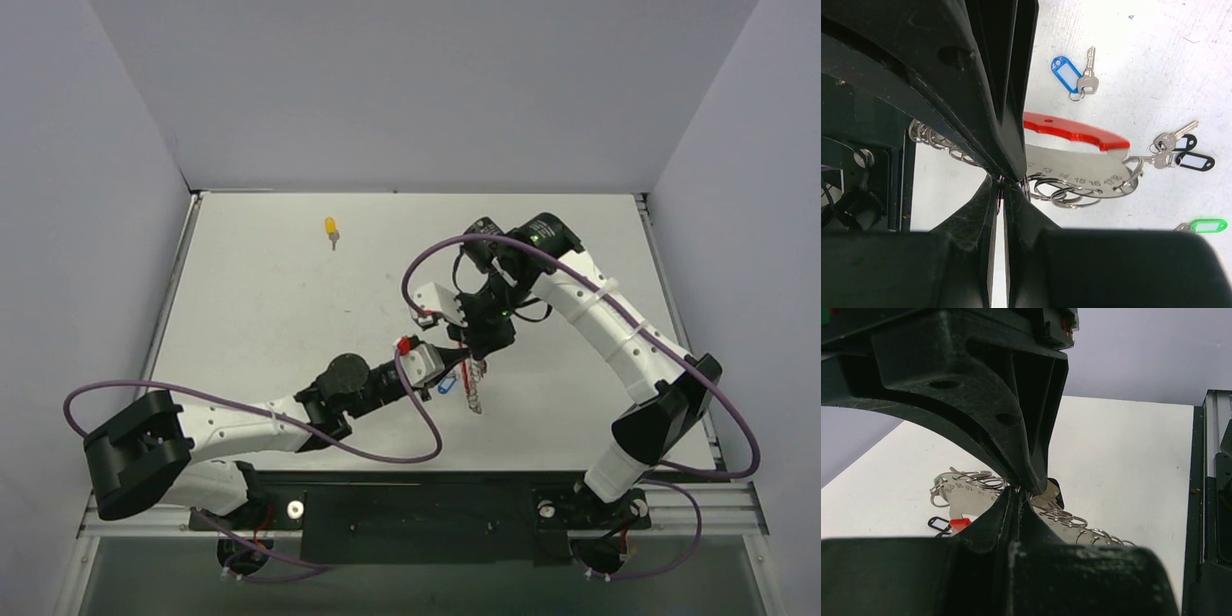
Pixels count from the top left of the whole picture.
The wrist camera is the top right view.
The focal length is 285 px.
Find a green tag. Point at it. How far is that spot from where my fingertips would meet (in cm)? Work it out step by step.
Where the fingertips would meet: pixel (1000, 185), depth ≈ 14.9 cm
Green tag: pixel (1202, 226), depth ≈ 38.7 cm
Ahead = object depth - fingertip depth = 38.7 - 14.9 = 23.8 cm
Right of the fingertips ≈ 27.4 cm
Down from the fingertips ≈ 8.7 cm
Total distance = sqrt(ahead^2 + right^2 + down^2) = sqrt(23.8^2 + 27.4^2 + 8.7^2) = 37.3 cm
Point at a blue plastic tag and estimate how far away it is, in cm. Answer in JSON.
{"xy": [1065, 73], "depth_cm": 32.7}
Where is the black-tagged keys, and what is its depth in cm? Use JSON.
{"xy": [1180, 154], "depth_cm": 35.0}
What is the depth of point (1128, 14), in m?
0.298
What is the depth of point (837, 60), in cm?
6.5
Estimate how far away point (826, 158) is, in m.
0.406
